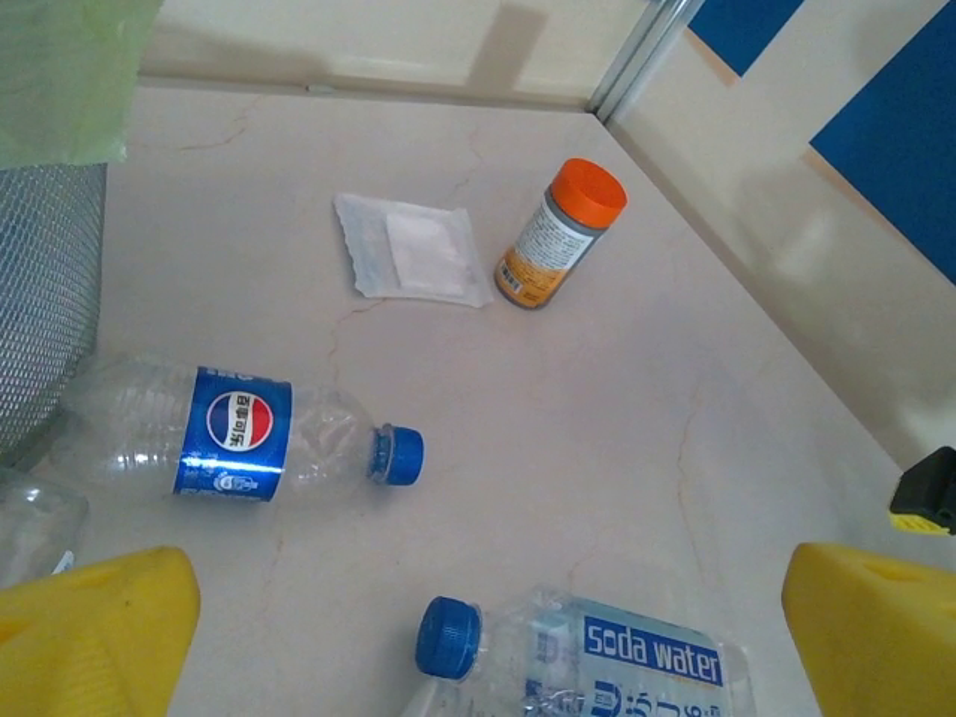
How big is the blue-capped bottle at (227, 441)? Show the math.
Actual size ≈ 15.4 cm
Endpoints: (64, 413), (418, 474)
Size in pixels = sqrt((418 - 64)^2 + (474 - 413)^2) = 359 px
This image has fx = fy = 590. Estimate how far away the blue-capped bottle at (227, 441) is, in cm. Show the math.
Depth = focal length * actual size / size in pixels = 590 * 15.4 / 359 = 25.3 cm
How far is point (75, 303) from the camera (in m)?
0.224
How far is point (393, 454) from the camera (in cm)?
29.2
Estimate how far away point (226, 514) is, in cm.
27.8
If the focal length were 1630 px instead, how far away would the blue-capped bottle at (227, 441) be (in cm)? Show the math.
Depth = focal length * actual size / size in pixels = 1630 * 15.4 / 359 = 69.9 cm
